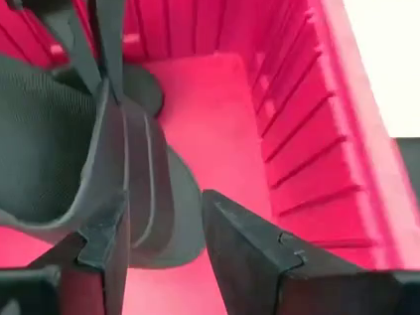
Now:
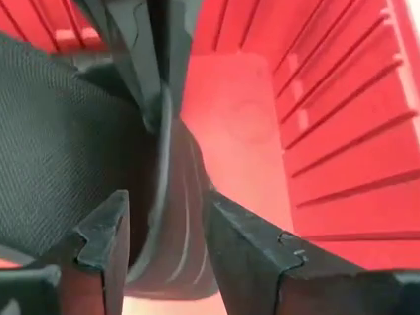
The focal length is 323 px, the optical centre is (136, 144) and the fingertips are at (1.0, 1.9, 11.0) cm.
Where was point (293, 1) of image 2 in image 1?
[250, 6]
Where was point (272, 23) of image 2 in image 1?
[238, 26]
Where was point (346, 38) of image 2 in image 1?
[290, 36]
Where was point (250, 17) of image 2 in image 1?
[220, 22]
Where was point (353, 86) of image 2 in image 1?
[297, 77]
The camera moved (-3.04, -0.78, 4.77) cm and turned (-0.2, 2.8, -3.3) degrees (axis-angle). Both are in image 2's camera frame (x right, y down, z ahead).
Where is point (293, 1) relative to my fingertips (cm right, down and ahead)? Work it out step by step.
In image 1: (250, 6)
Lens distortion: small
Corrected for the turn = (250, 6) rotated by (0.2, -2.8, 3.3) degrees = (240, 13)
Disparity in x = 240 − 293 = -53 px
Pixels from centre = 240 − 136 = 104 px
Depth = (focal length × move right − pixels from centre × move ahead) / disparity = (323 × (-3.04) − 104 × 4.77) / (-53) = (-981.92 − 496.08) / (-53) = -1478 / (-53) = 27.9 cm
Right of the camera ≈ 13.7 cm
Down from the camera ≈ -12.6 cm
From the fingertips = (right, down, depth) − fingertips = (13.7, -12.6, 27.9) − (1.0, 1.9, 11.0) = (12.7, -14.5, 16.9) cm
Would the fingertips close on that exact spot? no
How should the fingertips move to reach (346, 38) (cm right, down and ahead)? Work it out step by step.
In image 1: (290, 36)
Lens distortion: small
Corrected for the turn = (290, 36) rotated by (0.2, -2.8, 3.3) degrees = (277, 46)
Disparity in x = 277 − 346 = -69 px
Pixels from centre = 277 − 136 = 141 px
Depth = (focal length × move right − pixels from centre × move ahead) / disparity = (323 × (-3.04) − 141 × 4.77) / (-69) = (-981.92 − 672.57) / (-69) = -1654.49 / (-69) = 24.0 cm
Right of the camera ≈ 15.8 cm
Down from the camera ≈ -8.1 cm
From the fingertips = (right, down, depth) − fingertips = (15.8, -8.1, 24.0) − (1.0, 1.9, 11.0) = (14.8, -10.0, 13.0) cm
Would the fingertips close on that exact spot? no
